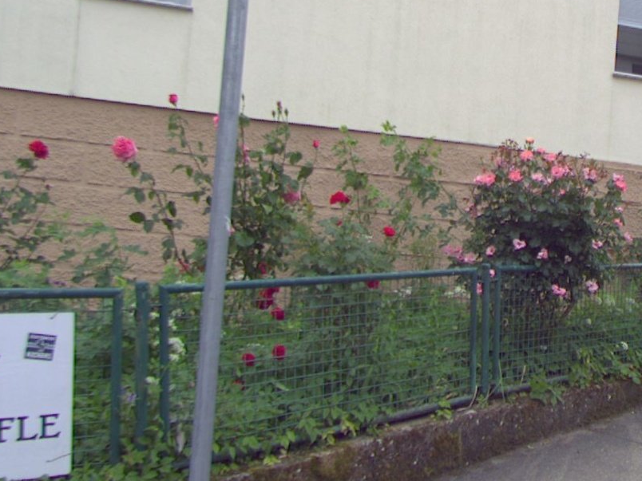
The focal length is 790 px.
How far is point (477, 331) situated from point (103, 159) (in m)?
4.04

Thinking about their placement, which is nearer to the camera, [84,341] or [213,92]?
[84,341]

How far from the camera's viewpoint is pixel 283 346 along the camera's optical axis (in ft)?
13.0

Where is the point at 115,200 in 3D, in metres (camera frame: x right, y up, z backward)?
(-1.70, 0.32, -7.25)

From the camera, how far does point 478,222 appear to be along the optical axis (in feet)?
16.5

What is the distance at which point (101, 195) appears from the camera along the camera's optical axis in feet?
23.8

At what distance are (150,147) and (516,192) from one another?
358 centimetres

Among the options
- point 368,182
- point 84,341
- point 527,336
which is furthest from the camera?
point 368,182

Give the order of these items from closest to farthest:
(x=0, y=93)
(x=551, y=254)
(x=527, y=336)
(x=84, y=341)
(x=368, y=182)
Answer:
(x=84, y=341) → (x=551, y=254) → (x=527, y=336) → (x=368, y=182) → (x=0, y=93)

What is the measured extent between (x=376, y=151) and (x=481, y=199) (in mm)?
2358

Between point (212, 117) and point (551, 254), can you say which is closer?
point (551, 254)

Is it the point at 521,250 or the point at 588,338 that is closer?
the point at 521,250

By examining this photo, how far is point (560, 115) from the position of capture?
291 inches

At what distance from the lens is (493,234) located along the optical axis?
511cm

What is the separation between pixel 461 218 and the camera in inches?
210

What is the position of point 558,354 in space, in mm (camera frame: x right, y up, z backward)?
(1559, -725, -5032)

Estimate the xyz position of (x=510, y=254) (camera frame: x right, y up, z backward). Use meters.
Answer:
(1.25, -0.08, -5.12)

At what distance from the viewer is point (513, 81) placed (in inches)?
290

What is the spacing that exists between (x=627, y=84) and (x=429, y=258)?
107 inches

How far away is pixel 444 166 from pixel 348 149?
5.47 feet

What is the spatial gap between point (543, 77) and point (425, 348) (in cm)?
354

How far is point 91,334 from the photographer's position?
155 inches

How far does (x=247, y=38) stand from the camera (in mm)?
3251
